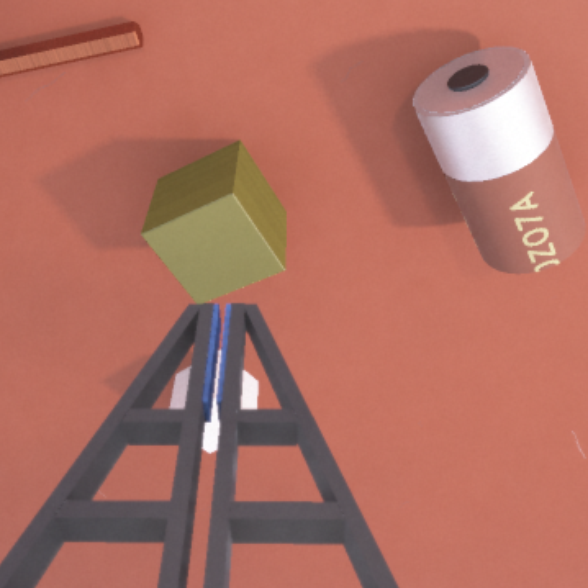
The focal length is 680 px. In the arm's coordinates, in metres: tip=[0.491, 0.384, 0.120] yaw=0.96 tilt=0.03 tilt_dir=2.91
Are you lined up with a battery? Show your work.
Battery: pixel (502, 159)
Where the gripper would land: (260, 24)
Offset right in the image ≈ 0.066 m
Offset up in the image ≈ -0.026 m
Image right, in the arm's axes = (cos(yaw), sin(yaw)) = (cos(0.96), sin(0.96)) = (0.574, 0.819)
Image up, in the arm's axes = (-sin(yaw), cos(yaw)) = (-0.819, 0.574)
Move = offset right · image right + offset up · image up = 0.066 · (0.574, 0.819) + (-0.026) · (-0.819, 0.574) = (0.059, 0.039) m
New position = tip + move = (0.491, 0.384) + (0.059, 0.039) = (0.550, 0.423) m
Distance to move = √(0.059² + 0.039²) = 0.071 m
Lined up (within 0.02 m)? 0.071 ≥ 0.02, so no
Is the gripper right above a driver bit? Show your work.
Driver bit: pixel (25, 58)
Where the gripper would land: (260, 24)
Offset right in the image ≈ -0.069 m
Offset up in the image ≈ -0.007 m
Image right, in the arm's axes = (cos(yaw), sin(yaw)) = (cos(0.96), sin(0.96)) = (0.574, 0.819)
Image up, in the arm's axes = (-sin(yaw), cos(yaw)) = (-0.819, 0.574)
Move = offset right · image right + offset up · image up = -0.069 · (0.574, 0.819) + (-0.007) · (-0.819, 0.574) = (-0.034, -0.061) m
New position = tip + move = (0.491, 0.384) + (-0.034, -0.061) = (0.457, 0.323) m
Distance to move = √((-0.034)² + (-0.061)²) = 0.070 m
Lined up (within 0.02 m)? 0.070 ≥ 0.02, so no
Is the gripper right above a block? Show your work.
Block: pixel (217, 225)
Where the gripper would land: (260, 24)
Offset right in the image ≈ -0.014 m
Offset up in the image ≈ -0.049 m
Image right, in the arm's axes = (cos(yaw), sin(yaw)) = (cos(0.96), sin(0.96)) = (0.574, 0.819)
Image up, in the arm's axes = (-sin(yaw), cos(yaw)) = (-0.819, 0.574)
Move = offset right · image right + offset up · image up = -0.014 · (0.574, 0.819) + (-0.049) · (-0.819, 0.574) = (0.032, -0.040) m
New position = tip + move = (0.491, 0.384) + (0.032, -0.040) = (0.523, 0.344) m
Distance to move = √(0.032² + (-0.040)²) = 0.051 m
Lined up (within 0.02 m)? 0.051 ≥ 0.02, so no
